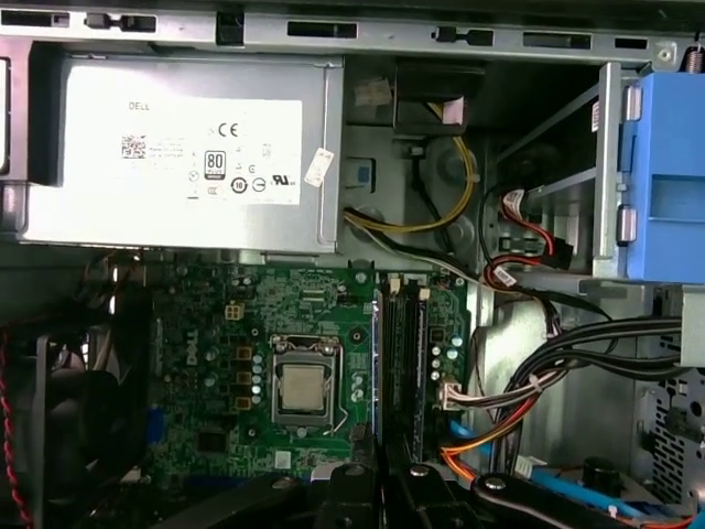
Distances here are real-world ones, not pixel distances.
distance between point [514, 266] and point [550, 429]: 15.1 centimetres.
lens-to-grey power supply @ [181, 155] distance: 17.9 centimetres.
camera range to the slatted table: Slatted table not found.
